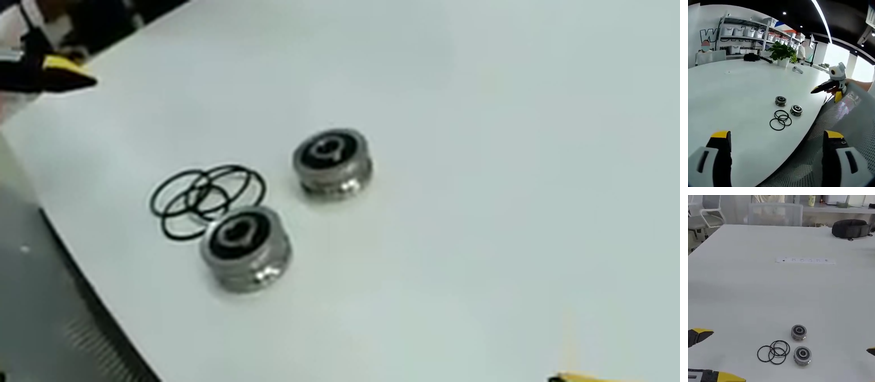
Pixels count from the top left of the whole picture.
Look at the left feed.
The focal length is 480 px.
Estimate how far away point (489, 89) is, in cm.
28.3
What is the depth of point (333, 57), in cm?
38.9
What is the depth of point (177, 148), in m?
0.35
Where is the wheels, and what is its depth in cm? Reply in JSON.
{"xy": [244, 250], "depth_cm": 21.1}
